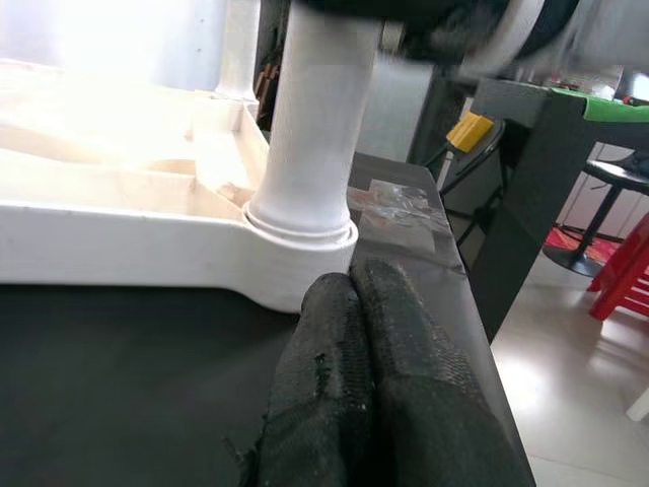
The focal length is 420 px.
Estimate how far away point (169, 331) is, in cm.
18.8
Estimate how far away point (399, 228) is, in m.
0.365
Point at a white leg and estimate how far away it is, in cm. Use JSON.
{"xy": [298, 205], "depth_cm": 20.1}
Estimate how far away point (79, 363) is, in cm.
16.4
